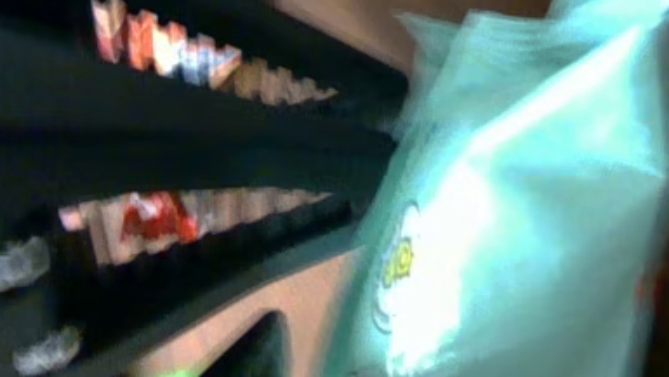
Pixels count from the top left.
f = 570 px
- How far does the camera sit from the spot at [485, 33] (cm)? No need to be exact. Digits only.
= 10
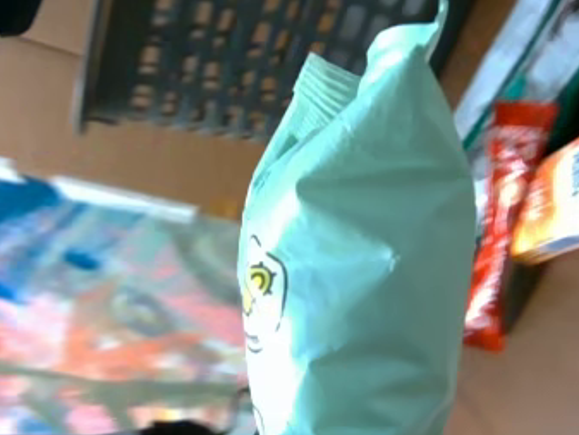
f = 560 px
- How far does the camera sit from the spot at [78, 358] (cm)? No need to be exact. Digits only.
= 115
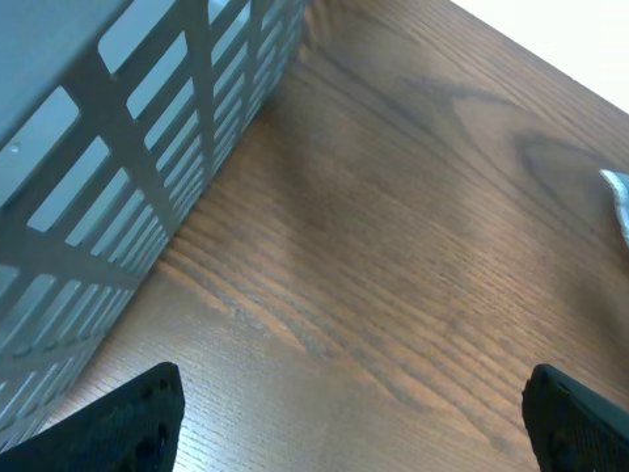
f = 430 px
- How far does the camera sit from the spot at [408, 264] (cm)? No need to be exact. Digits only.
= 34
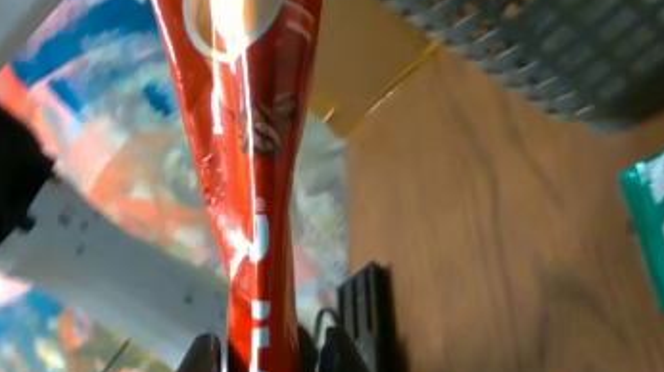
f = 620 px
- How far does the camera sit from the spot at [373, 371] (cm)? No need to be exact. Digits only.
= 58
